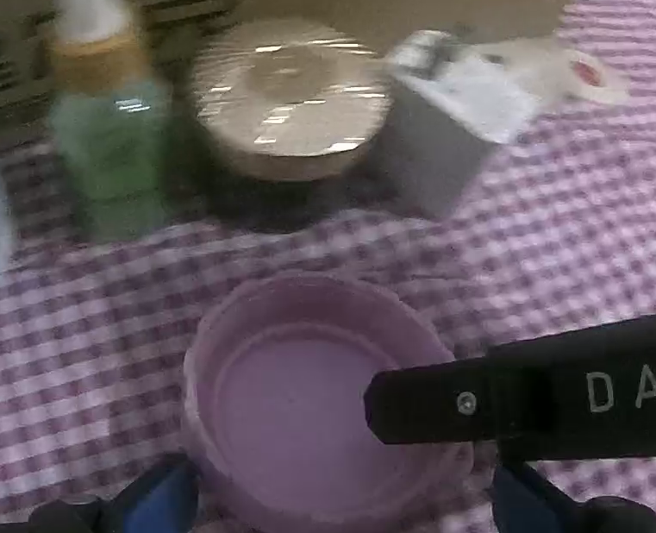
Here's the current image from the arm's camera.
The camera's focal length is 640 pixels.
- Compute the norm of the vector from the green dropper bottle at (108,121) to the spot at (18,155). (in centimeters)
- 7.2 centimetres
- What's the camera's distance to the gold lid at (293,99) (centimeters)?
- 17.1 centimetres
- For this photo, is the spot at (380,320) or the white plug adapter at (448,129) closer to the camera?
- The spot at (380,320)
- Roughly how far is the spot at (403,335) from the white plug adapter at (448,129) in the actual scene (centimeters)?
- 6.2 centimetres
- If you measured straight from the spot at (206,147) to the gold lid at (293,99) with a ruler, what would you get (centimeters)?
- 2.7 centimetres
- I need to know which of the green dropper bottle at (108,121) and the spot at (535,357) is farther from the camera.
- The green dropper bottle at (108,121)
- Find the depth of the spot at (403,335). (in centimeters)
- 15.3 centimetres
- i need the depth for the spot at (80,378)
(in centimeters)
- 16.8 centimetres
